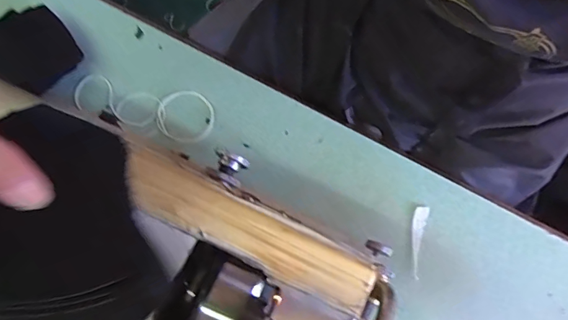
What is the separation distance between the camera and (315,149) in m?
0.454

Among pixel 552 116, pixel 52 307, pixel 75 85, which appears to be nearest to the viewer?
pixel 52 307

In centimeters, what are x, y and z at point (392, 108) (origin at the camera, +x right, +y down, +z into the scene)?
(11.9, -5.7, 47.3)

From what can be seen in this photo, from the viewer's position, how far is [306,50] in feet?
1.570

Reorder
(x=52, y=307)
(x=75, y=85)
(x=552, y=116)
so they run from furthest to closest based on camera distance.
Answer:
1. (x=75, y=85)
2. (x=552, y=116)
3. (x=52, y=307)

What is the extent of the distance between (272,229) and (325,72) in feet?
0.780

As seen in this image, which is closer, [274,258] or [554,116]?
[274,258]

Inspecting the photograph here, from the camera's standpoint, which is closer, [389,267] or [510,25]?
[510,25]

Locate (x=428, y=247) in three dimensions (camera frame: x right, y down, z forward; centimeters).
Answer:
(14.6, 8.9, 43.5)

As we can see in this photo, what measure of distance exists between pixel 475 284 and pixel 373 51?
0.839 ft

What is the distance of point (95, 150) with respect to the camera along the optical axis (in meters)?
0.284

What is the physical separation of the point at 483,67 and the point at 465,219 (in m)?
0.157

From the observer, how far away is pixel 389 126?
48.8 cm

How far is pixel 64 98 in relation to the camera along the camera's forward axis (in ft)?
1.499

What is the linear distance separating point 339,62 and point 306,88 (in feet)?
0.172

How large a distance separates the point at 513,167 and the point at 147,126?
1.281 ft

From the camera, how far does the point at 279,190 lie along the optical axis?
44.0 centimetres

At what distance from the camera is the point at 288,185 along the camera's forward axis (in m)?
0.442

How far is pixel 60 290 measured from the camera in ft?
0.901

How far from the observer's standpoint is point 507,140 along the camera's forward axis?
0.445 metres

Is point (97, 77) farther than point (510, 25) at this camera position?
Yes

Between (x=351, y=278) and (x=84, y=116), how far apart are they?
32.3 centimetres

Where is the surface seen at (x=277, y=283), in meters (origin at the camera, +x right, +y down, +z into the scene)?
(-0.004, 0.083, 0.289)
